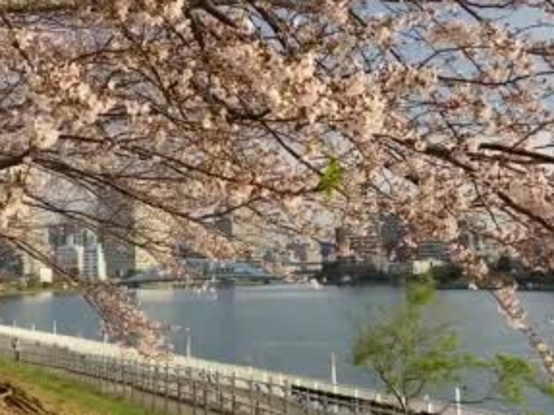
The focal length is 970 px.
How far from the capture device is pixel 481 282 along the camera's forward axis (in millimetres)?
7828

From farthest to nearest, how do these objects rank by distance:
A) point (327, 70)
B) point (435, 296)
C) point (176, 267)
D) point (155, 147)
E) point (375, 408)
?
1. point (435, 296)
2. point (375, 408)
3. point (176, 267)
4. point (155, 147)
5. point (327, 70)

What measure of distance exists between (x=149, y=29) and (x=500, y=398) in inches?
1096

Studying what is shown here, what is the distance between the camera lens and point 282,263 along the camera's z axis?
1180 cm

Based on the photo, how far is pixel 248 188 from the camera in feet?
18.8

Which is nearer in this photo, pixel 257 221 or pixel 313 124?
pixel 313 124

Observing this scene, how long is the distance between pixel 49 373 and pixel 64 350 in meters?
11.8

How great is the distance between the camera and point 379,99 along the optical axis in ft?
16.5

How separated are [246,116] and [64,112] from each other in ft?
3.45

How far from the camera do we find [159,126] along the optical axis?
651 centimetres

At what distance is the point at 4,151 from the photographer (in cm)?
817

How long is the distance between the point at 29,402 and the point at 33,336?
44.4 metres

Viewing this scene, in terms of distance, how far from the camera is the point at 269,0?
266 inches

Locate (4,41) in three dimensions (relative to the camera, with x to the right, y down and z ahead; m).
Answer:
(-1.61, -0.98, 5.62)

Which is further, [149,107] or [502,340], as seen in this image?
[502,340]

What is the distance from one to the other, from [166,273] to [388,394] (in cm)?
1870

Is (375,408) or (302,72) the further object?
(375,408)

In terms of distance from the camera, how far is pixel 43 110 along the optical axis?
16.0ft

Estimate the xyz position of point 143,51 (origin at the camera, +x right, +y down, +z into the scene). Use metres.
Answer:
(-0.75, -0.88, 5.43)

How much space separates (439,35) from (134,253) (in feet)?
22.6

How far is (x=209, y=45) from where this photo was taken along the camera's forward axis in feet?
18.7

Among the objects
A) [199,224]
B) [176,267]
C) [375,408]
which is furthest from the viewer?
[375,408]

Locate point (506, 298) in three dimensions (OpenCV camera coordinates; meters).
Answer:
(1.93, 0.76, 8.41)
